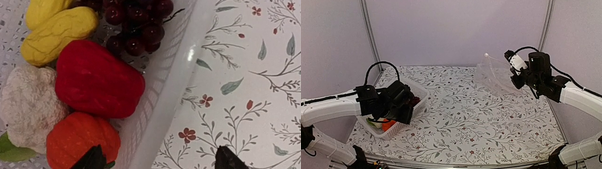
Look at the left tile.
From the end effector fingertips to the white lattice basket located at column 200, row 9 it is 19 cm.
